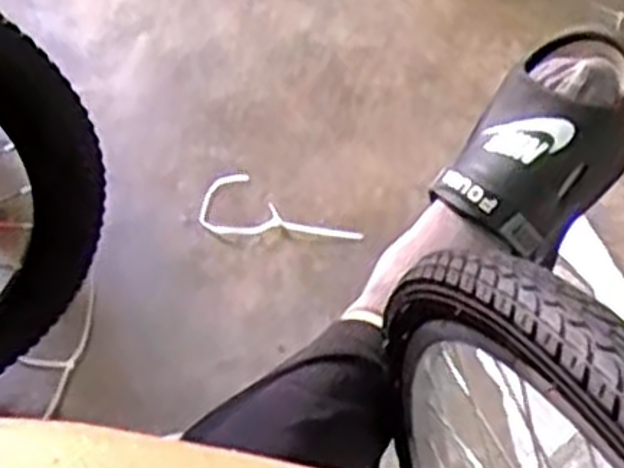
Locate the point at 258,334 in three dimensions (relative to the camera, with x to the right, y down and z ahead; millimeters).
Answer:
(-57, 108, 1070)

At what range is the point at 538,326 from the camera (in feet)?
1.212

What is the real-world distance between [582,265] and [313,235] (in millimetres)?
303

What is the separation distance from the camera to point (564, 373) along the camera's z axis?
0.352m

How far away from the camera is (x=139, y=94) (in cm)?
135.2

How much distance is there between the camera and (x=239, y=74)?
1.371 meters

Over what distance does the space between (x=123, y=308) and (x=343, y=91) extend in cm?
48.5

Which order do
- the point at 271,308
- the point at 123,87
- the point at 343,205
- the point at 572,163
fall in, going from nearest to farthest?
1. the point at 572,163
2. the point at 271,308
3. the point at 343,205
4. the point at 123,87

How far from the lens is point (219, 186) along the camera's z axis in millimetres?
1218

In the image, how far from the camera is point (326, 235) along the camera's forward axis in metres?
1.164

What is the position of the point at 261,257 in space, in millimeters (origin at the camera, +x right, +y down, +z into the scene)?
(-57, 26, 1132)

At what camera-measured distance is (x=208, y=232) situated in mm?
1164

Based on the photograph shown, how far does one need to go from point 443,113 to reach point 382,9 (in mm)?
235

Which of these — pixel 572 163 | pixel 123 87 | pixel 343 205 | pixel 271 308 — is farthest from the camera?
pixel 123 87

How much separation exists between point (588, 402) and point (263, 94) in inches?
41.90

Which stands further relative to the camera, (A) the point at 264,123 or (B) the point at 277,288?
(A) the point at 264,123

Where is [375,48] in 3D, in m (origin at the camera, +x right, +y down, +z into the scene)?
(0.093, -0.273, 1.469)

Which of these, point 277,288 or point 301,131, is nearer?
point 277,288

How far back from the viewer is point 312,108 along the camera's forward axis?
1.331 metres

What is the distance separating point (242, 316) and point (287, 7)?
604 mm

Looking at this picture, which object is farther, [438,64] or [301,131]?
[438,64]

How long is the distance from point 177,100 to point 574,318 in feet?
3.422

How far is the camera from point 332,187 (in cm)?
124.4
